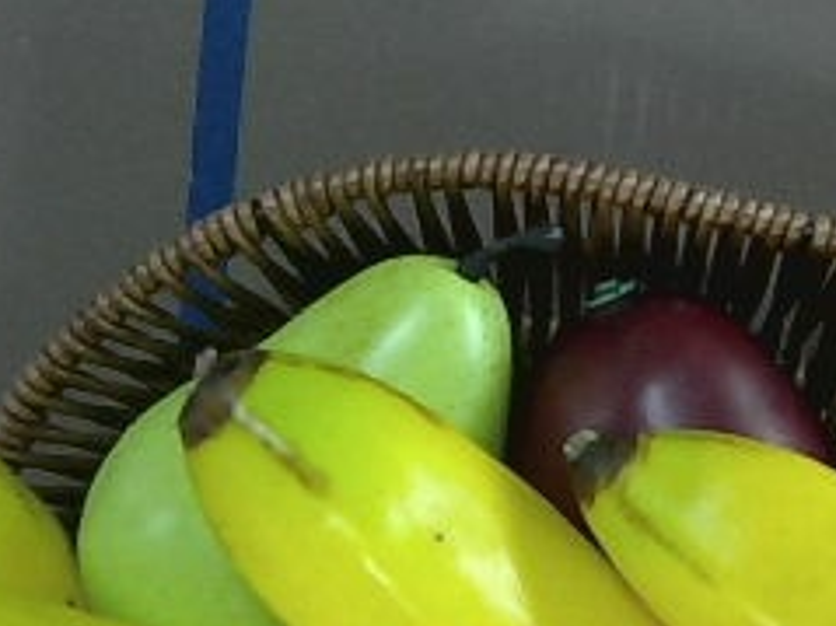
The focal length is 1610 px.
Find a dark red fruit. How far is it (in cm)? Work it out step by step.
Pixel: (648, 361)
Endpoints: (512, 427), (770, 363)
Apparent span = √((770 − 512)² + (427 − 363)²) = 266 px
True span ≈ 4.8 cm
Distance = focal length × true span ÷ apparent span = 1610 × 4.8 ÷ 266 = 29.1 cm
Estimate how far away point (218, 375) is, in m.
0.241
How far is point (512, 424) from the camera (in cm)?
29.6
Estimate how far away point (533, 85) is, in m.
0.343
